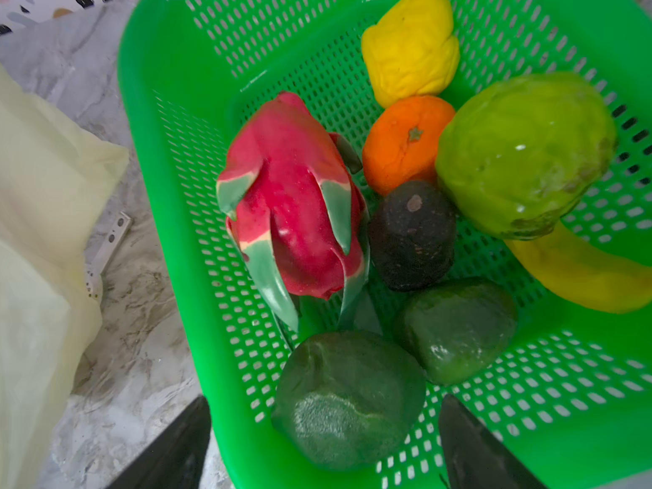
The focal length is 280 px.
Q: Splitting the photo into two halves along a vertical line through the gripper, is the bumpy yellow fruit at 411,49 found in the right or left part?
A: right
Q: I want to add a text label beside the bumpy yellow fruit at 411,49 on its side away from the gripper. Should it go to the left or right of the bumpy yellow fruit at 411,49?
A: right
